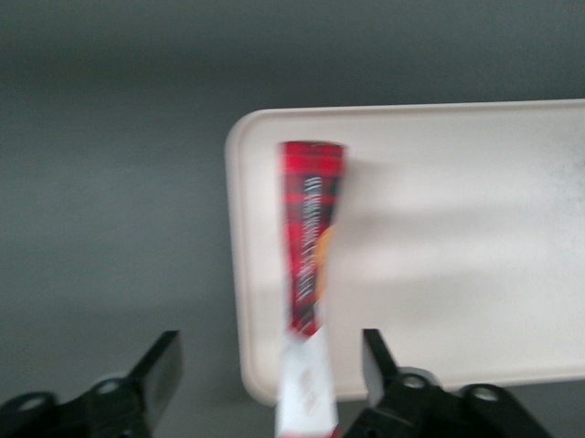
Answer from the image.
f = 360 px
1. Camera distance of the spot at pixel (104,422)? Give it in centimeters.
8.6 cm, roughly.
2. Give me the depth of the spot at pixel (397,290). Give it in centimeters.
33.7 cm, roughly.
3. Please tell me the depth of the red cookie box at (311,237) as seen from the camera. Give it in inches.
It's roughly 11.5 in from the lens.
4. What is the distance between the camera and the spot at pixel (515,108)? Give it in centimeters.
I'd estimate 32.8 cm.
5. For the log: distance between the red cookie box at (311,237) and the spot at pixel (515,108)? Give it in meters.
0.228 m or so.
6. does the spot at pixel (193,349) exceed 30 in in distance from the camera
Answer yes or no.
No.
